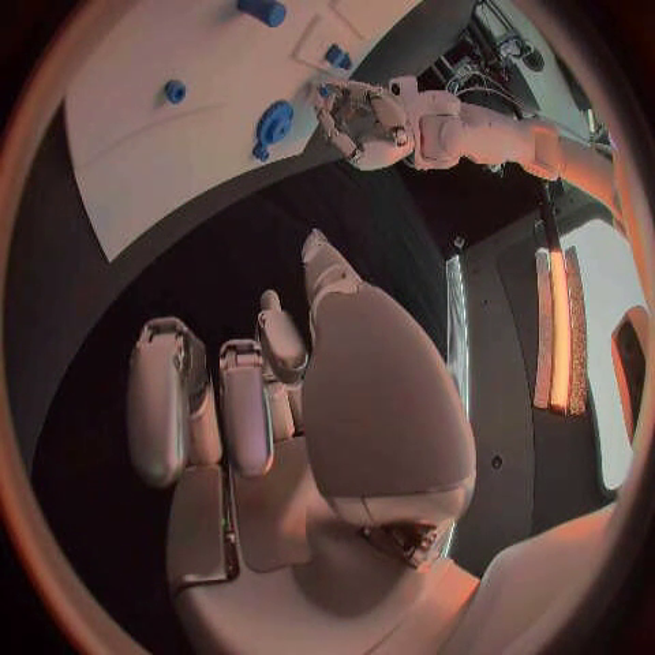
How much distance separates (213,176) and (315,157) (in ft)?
1.42

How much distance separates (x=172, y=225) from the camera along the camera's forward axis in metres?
0.21

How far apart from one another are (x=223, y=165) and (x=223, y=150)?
24 millimetres

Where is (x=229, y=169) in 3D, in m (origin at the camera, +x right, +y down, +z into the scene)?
(-0.135, -0.181, 0.210)

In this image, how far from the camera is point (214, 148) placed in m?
0.15

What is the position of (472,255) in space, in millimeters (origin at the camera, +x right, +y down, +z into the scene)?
(2313, -877, 2235)

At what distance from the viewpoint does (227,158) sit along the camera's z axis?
18.8cm

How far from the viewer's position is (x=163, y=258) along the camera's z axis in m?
0.21

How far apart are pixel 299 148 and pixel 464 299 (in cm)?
266.3

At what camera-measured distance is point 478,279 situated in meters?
2.00

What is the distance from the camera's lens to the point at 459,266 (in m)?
2.42

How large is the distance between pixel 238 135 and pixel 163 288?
20.6cm

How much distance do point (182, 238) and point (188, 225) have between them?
2.0 cm

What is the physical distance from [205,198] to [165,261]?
0.11 meters

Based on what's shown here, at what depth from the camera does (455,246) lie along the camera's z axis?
2508 mm

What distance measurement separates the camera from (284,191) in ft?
1.36

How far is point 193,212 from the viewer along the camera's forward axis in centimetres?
23.7

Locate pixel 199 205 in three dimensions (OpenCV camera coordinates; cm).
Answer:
(-20.8, -16.3, 24.5)
